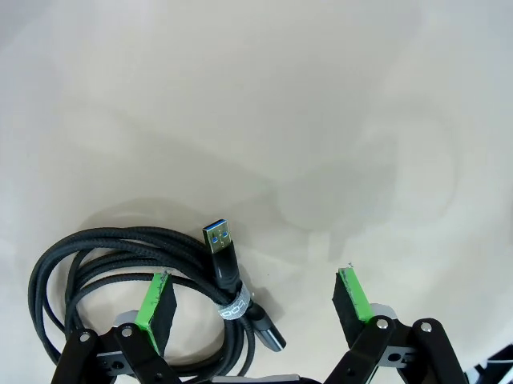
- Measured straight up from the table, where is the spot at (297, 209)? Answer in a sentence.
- It's 0.0 centimetres up.
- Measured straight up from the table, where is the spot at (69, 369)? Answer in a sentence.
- It's 7.7 centimetres up.
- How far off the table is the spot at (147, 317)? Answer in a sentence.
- It's 4.7 centimetres up.
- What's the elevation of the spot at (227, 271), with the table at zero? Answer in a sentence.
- It's 1.6 centimetres up.
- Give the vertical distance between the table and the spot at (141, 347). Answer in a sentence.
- Its height is 6.5 centimetres.
